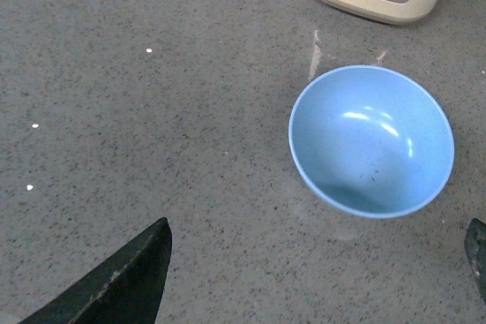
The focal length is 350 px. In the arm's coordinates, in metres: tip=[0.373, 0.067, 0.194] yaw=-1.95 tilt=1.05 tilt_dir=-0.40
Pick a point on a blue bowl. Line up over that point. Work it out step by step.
Blue bowl: pixel (371, 136)
Spot straight below the gripper: (276, 312)
Gap right in the picture: about 0.085 m
Gap up in the picture: about 0.153 m
Picture right, in the arm's axes = (cos(yaw), sin(yaw)) = (cos(-1.95), sin(-1.95)) = (-0.370, -0.929)
Picture up, in the arm's axes = (-sin(yaw), cos(yaw)) = (0.929, -0.370)
Move = gap right * picture right + gap up * picture up = 0.085 * (-0.370, -0.929) + 0.153 * (0.929, -0.370) = (0.111, -0.136) m
Target = tip + move = (0.373, 0.067) + (0.111, -0.136) = (0.484, -0.069) m
Length of the move = sqrt(0.111^2 + (-0.136)^2) = 0.176 m
Lined up before moving (within 0.02 m)? 0.176 >= 0.02, so no
